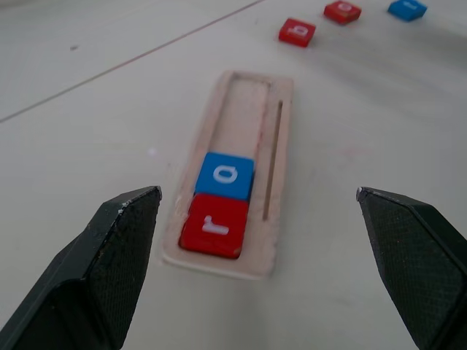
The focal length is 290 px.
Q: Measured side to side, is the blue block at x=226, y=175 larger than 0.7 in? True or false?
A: true
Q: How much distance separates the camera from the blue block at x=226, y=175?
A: ~16.3 cm
